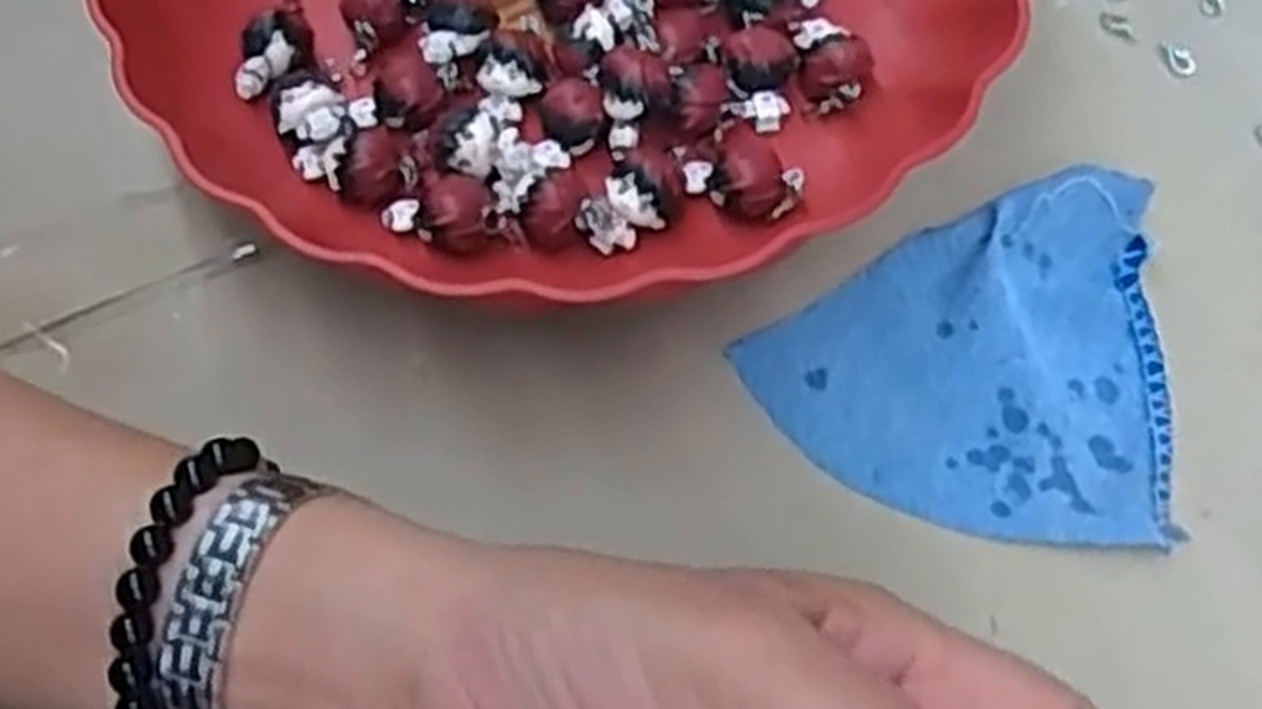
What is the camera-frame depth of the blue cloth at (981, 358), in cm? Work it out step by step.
Edges: (727, 358), (1164, 358)
Real span across the line of sight ≈ 11.0 cm
Span in pixels = 1164 − 727 = 437 px
Focal length ≈ 1330 px
Distance = focal length × real span / span in pixels = 1330 × 11.0 / 437 = 33.5 cm
